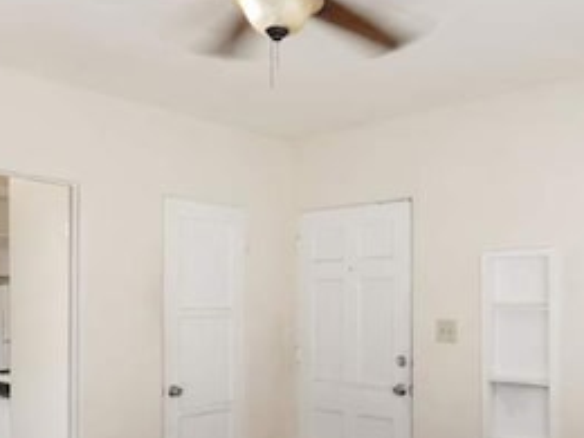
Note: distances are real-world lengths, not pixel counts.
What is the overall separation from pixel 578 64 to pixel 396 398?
6.49ft

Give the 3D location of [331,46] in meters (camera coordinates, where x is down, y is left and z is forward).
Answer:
(-0.70, -0.18, 2.83)

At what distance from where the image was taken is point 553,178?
313cm

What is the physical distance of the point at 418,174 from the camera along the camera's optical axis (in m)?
3.69

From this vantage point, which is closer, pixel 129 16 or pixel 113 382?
pixel 129 16

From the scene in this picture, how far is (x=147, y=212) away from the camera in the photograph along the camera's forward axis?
3.63 m

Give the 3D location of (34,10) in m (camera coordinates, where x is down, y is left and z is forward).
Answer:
(-0.74, 0.93, 2.58)

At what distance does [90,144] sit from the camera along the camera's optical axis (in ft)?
11.3

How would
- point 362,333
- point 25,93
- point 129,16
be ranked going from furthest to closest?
point 362,333 > point 25,93 > point 129,16

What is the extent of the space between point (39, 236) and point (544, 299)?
270 cm

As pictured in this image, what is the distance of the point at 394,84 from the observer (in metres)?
3.29

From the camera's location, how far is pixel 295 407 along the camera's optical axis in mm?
4169

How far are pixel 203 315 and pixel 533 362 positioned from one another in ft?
6.11

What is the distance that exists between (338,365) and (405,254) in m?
0.84

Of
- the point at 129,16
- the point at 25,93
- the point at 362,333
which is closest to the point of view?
the point at 129,16

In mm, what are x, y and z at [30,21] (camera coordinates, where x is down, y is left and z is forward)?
(-728, 979, 2672)

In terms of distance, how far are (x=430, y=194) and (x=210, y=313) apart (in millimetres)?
1448

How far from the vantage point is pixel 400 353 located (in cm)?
363

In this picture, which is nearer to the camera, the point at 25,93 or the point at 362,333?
the point at 25,93

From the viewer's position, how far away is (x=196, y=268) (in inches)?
150

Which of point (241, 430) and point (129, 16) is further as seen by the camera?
point (241, 430)

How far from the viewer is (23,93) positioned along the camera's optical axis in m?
3.22

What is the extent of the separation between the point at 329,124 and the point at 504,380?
1823mm
